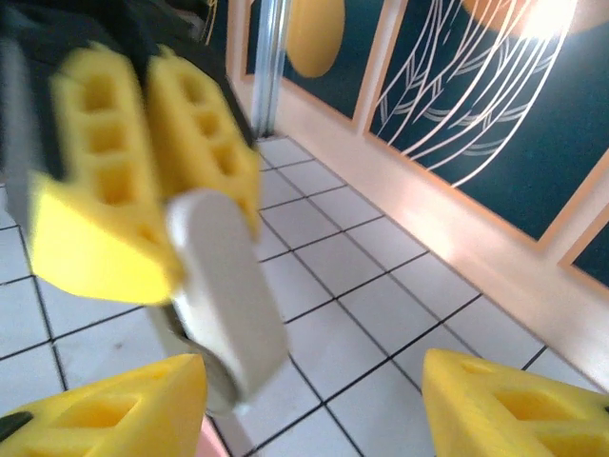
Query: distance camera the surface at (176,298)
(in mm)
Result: Roughly 100 millimetres
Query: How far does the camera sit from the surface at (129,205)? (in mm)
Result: Roughly 89 millimetres
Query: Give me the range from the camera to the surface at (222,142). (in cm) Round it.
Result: Roughly 12 centimetres
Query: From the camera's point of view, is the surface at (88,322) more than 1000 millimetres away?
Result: No
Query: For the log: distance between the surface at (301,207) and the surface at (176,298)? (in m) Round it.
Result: Roughly 0.53 metres
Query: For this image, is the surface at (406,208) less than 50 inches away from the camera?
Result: Yes
